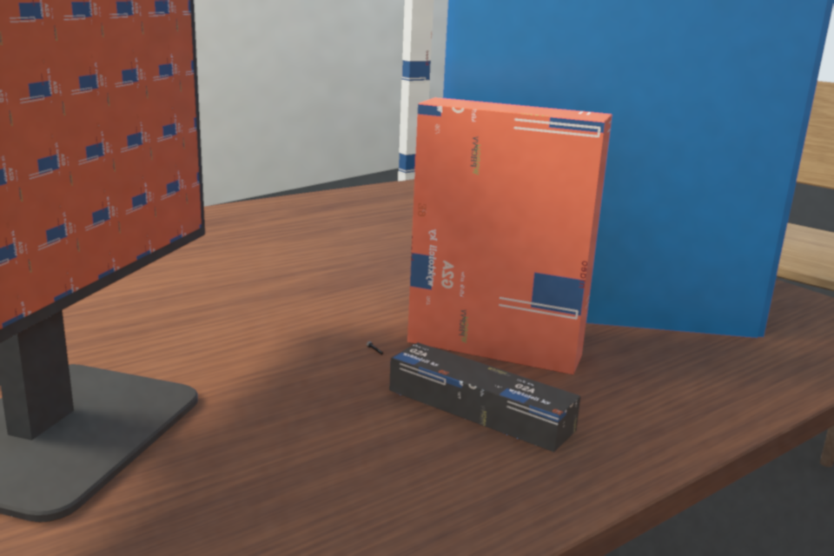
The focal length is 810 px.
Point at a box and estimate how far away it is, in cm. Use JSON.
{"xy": [505, 229], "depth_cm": 85.5}
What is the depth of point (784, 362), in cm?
93.4
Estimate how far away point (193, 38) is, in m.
0.834
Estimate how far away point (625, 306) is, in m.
1.005
